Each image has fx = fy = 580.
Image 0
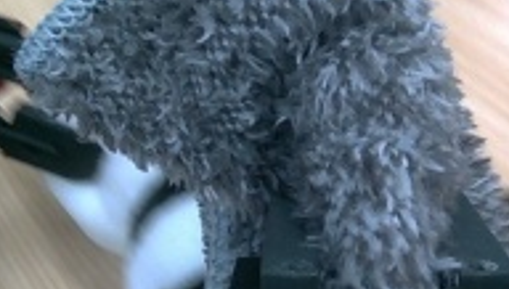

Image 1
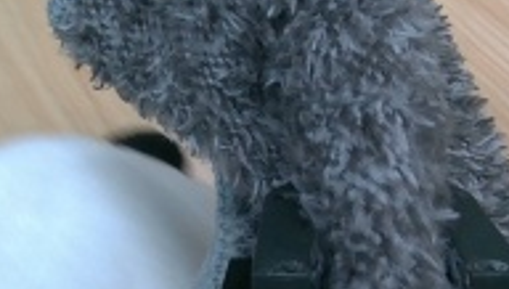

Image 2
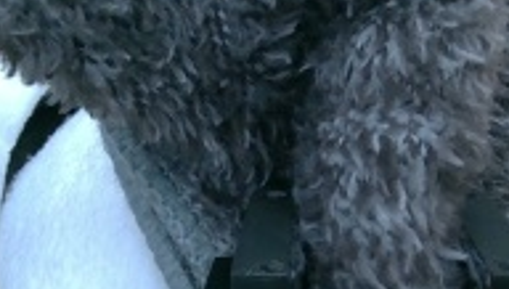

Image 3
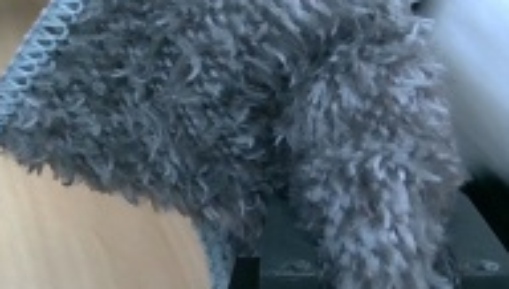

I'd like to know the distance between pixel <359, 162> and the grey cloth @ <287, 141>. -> 15 mm
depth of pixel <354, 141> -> 84 mm
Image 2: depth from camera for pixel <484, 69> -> 82 mm
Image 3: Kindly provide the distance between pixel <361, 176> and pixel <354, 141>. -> 6 mm
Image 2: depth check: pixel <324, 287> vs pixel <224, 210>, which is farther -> pixel <224, 210>
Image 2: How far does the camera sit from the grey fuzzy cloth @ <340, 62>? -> 88 mm
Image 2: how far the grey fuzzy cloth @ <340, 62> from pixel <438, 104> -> 16 mm
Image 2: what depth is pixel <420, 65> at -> 83 mm
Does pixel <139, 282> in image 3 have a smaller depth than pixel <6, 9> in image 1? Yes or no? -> yes
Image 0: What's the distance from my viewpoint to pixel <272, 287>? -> 76 mm
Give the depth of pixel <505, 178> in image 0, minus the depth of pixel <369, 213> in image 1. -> 240 mm
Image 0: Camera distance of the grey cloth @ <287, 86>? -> 98 mm
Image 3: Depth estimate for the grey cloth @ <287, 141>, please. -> 92 mm
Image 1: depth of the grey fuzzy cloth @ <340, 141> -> 85 mm
